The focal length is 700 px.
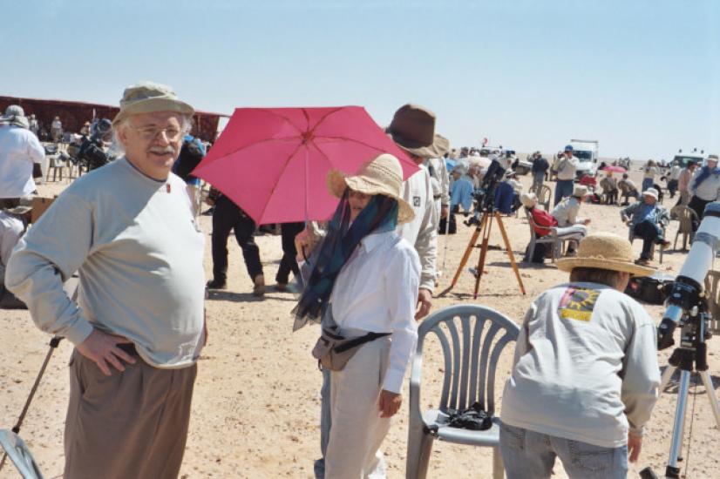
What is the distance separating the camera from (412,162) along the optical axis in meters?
3.75

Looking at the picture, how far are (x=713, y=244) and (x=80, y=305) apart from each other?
324cm

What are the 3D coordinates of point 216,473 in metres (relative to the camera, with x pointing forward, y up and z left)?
(3.99, -1.33, 0.82)

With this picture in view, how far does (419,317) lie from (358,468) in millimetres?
1079

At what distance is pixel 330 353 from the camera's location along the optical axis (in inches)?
112

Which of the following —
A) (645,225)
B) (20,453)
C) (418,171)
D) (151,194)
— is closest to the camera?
(20,453)

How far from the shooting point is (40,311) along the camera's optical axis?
7.67ft

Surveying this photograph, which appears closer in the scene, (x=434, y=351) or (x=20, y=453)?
(x=20, y=453)

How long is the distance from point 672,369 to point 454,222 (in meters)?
12.1

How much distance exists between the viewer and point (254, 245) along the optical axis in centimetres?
841

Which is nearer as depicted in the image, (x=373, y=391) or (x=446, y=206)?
(x=373, y=391)

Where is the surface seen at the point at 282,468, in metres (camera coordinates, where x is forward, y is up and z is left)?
(4.09, -1.34, 0.45)

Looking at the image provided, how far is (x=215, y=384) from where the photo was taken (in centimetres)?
545

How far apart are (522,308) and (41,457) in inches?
242

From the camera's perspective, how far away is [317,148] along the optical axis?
3.66 meters

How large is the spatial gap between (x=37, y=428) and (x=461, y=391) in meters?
2.70

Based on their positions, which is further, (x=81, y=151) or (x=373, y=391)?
(x=81, y=151)

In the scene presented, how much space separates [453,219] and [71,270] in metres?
14.1

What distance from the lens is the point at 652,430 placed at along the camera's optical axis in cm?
504

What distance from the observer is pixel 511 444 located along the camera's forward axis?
8.68ft

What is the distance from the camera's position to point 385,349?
9.37 feet

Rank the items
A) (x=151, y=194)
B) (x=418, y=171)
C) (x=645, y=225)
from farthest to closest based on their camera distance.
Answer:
(x=645, y=225), (x=418, y=171), (x=151, y=194)

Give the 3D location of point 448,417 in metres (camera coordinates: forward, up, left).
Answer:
(3.58, -0.91, -0.45)
